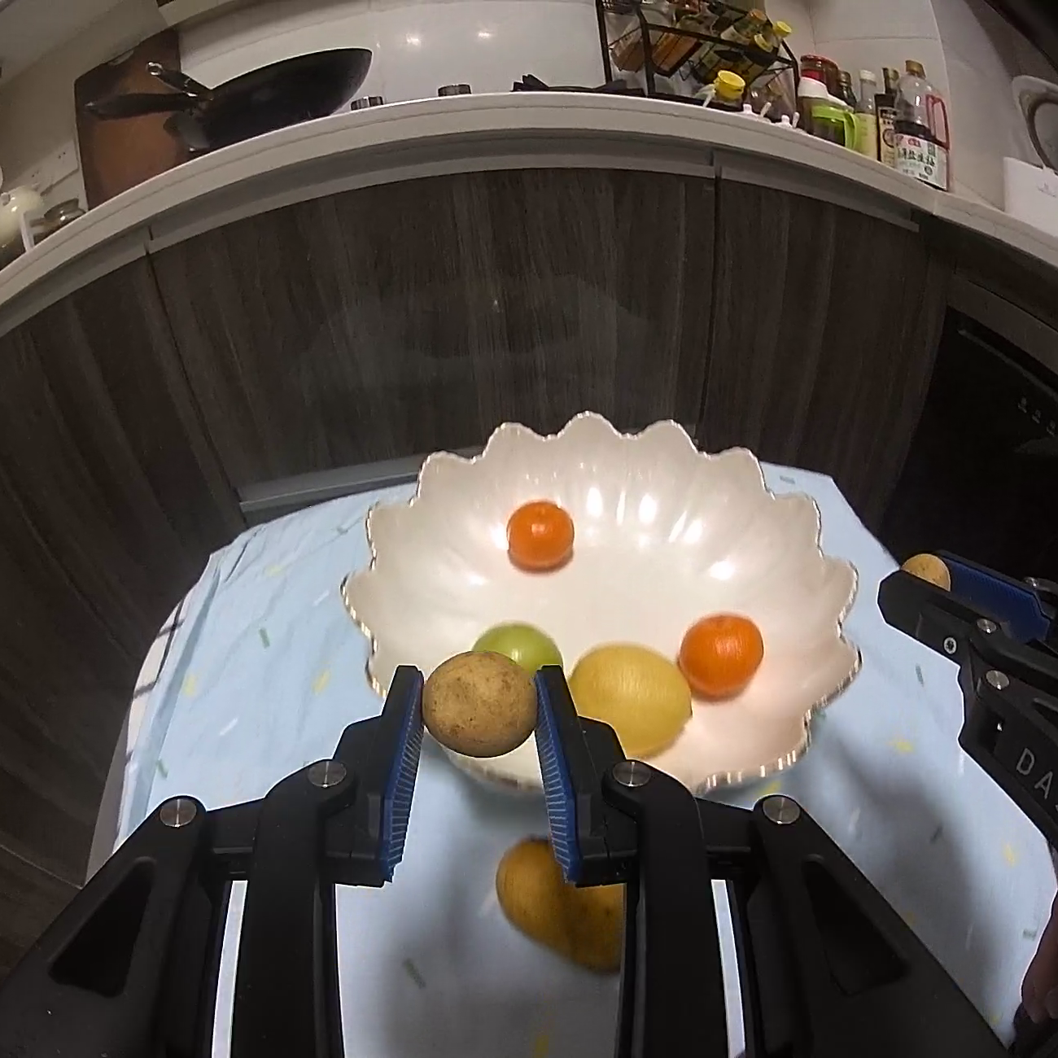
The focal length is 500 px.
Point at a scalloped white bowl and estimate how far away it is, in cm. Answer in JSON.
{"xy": [684, 534], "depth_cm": 33.0}
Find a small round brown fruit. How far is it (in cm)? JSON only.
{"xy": [481, 703], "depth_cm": 10.6}
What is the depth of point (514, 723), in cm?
10.7
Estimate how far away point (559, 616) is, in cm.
30.5
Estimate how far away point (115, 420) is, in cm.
46.8
